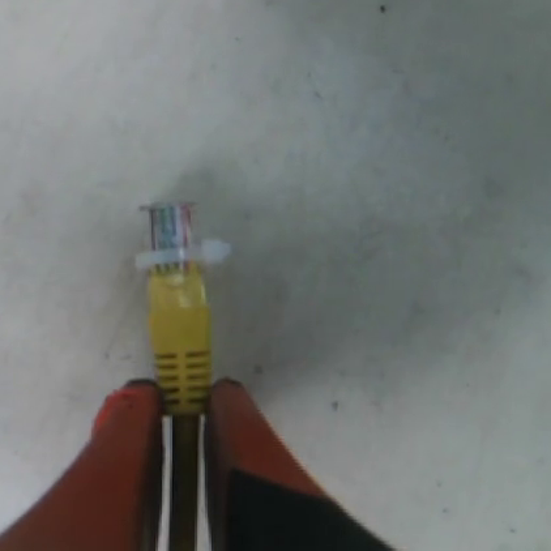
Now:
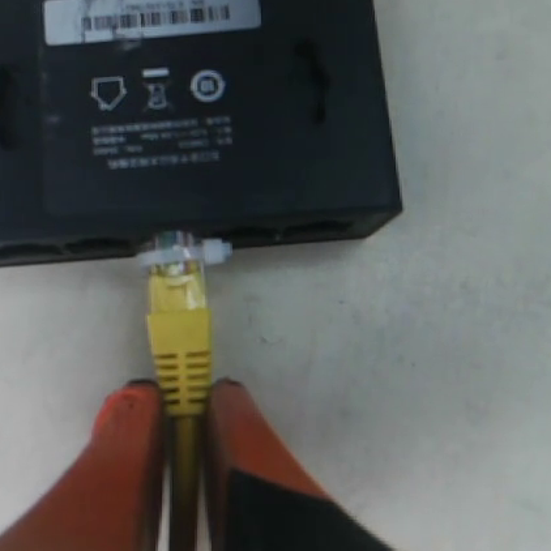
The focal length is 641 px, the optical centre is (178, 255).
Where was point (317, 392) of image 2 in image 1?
[358, 150]
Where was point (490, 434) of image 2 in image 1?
[500, 209]
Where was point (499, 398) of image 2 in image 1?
[515, 181]
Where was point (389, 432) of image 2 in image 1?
[413, 194]
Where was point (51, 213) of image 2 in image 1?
moved
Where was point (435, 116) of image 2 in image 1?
out of view
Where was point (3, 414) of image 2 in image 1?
[73, 123]
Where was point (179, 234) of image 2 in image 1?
moved
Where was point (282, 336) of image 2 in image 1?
[336, 96]
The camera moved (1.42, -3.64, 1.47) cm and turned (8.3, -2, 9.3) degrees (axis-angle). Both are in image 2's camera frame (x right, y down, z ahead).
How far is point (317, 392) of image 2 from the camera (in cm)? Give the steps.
Match in image 1: (358, 150)
Lens distortion: small
Without the rotation = (358, 150) rotated by (-8.3, 2, -9.3) degrees = (367, 214)
Shift in y = 214 − 392 = -178 px
Pixels from centre = 214 − 255 = -41 px
Depth = (focal length × move down − pixels from centre × move ahead) ÷ shift = (641 × (-3.64) − (-41) × 1.47) ÷ (-178) = (-2333.24 − (-60.27)) ÷ (-178) = -2272.97 ÷ (-178) = 12.8 cm
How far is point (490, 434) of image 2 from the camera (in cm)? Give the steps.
Match in image 1: (500, 209)
Lens distortion: small
Without the rotation = (500, 209) rotated by (-8.3, 2, -9.3) degrees = (522, 248)
Shift in y = 248 − 434 = -186 px
Pixels from centre = 248 − 255 = -7 px
Depth = (focal length × move down − pixels from centre × move ahead) ÷ shift = (641 × (-3.64) − (-7) × 1.47) ÷ (-186) = (-2333.24 − (-10.29)) ÷ (-186) = -2322.95 ÷ (-186) = 12.5 cm
